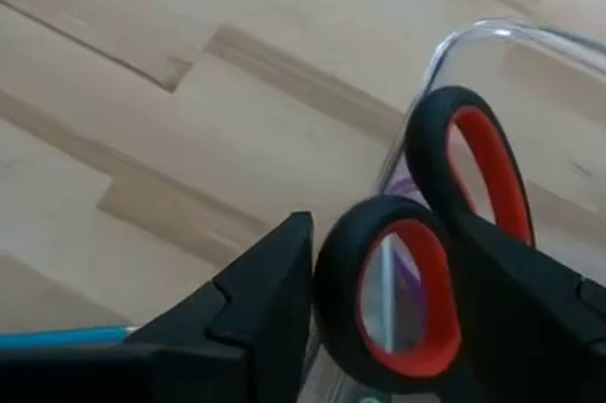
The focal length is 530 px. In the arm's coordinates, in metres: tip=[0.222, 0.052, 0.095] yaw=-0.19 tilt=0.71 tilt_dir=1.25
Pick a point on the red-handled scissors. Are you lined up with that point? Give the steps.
Red-handled scissors: pixel (429, 368)
Going straight down, the gripper lands at: (392, 244)
Offset right in the image ≈ 0.013 m
Offset up in the image ≈ -0.025 m
Image right, in the arm's axes = (cos(yaw), sin(yaw)) = (cos(-0.19), sin(-0.19)) = (0.982, -0.189)
Image up, in the arm's axes = (-sin(yaw), cos(yaw)) = (0.189, 0.982)
Move = offset right × image right + offset up × image up = 0.013 × (0.982, -0.189) + (-0.025) × (0.189, 0.982) = (0.008, -0.027) m
Goal = tip + move = (0.222, 0.052) + (0.008, -0.027) = (0.230, 0.025) m
Distance to move = √(0.008² + (-0.027)²) = 0.028 m
Lined up (within 0.02 m)? 0.028 ≥ 0.02, so no
